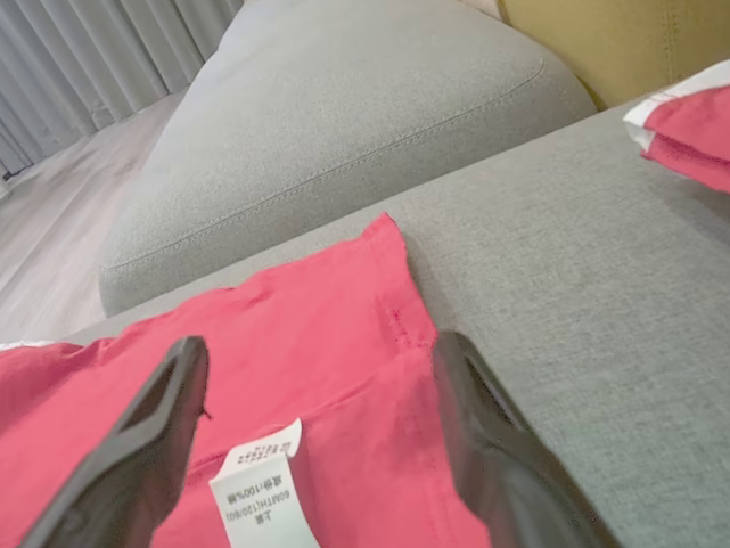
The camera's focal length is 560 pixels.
**Point (450, 149) is further than point (497, 495) by how much, in metres? Answer in a sentence.**
The depth gap between point (497, 495) and the farther point (450, 149) is 0.466 m.

**At what distance from the camera does point (665, 452) appear, in metres? Answer in a sentence.**
The estimated depth of point (665, 452) from the camera is 0.156 m.

**Is point (0, 158) set back farther from the camera than point (577, 64)? Return a boolean.**
True

**How much distance separates the camera from point (210, 228), in metres? Answer in a sentence.**
From the look of it, point (210, 228) is 0.563 m from the camera.

